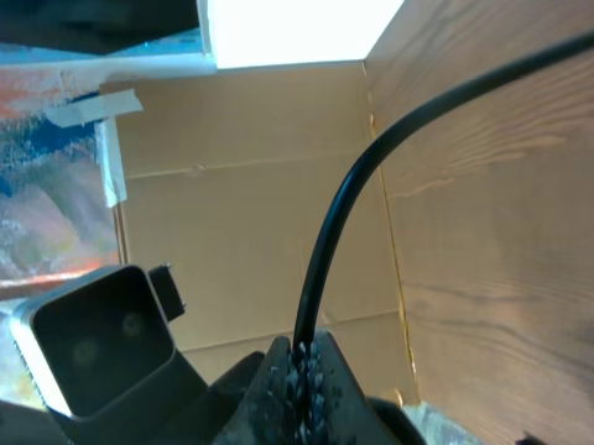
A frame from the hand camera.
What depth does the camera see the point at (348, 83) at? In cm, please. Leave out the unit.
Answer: 94.9
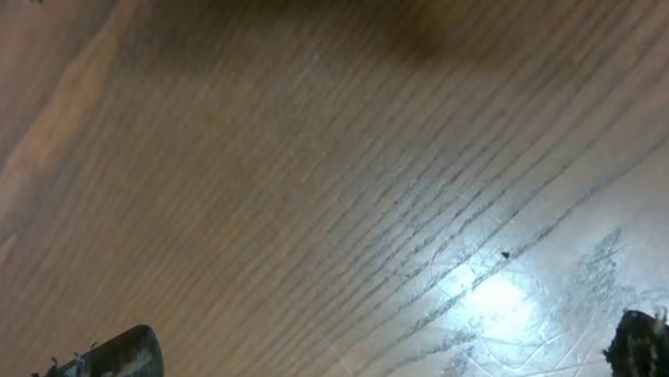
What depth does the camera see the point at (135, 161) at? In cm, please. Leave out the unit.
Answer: 19.5
